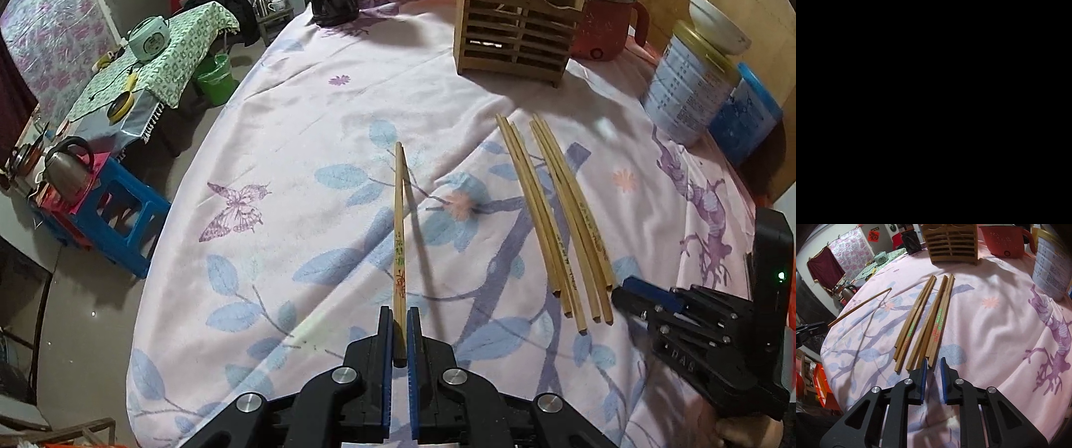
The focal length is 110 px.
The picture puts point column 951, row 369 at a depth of 0.098 m.
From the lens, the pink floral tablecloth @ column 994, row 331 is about 0.132 m away.
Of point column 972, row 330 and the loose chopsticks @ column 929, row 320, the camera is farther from the loose chopsticks @ column 929, row 320.
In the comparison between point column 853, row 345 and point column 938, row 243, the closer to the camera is point column 853, row 345.
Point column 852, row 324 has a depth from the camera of 0.221 m.
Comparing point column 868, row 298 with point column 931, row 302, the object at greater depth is point column 868, row 298.
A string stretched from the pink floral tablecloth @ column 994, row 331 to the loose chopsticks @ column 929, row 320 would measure 0.099 m.
